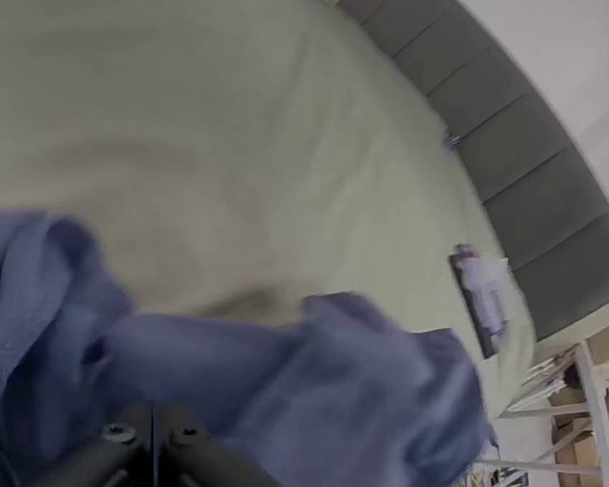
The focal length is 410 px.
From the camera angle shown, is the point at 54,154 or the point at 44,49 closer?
the point at 54,154

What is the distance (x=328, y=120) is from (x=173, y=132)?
0.268m

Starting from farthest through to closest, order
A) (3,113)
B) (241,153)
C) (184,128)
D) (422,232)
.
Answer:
(422,232) → (241,153) → (184,128) → (3,113)

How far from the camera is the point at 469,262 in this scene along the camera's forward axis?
2.284 ft

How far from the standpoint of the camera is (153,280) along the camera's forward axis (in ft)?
0.596

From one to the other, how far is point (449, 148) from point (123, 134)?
87.7 centimetres

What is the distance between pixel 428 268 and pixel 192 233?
0.379m

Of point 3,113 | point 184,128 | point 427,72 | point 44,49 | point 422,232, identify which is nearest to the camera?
point 3,113

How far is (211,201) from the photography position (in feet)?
0.795

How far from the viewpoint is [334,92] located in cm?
55.8

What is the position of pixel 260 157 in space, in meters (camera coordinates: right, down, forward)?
(-0.033, -0.067, 0.314)

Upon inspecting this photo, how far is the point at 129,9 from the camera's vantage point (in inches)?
10.85

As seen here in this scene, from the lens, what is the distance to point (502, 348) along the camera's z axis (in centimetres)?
67.2

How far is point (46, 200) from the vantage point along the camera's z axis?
0.494 ft

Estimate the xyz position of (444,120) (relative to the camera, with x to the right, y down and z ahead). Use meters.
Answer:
(0.365, -0.293, 0.983)

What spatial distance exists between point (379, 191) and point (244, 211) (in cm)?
26.9

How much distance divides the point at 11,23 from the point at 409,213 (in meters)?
0.501

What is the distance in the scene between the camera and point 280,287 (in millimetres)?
258

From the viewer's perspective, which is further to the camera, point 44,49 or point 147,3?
point 147,3

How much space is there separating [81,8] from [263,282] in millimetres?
234

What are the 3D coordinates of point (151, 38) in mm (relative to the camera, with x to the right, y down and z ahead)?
(-111, -164, 279)

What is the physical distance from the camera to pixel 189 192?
0.230 meters
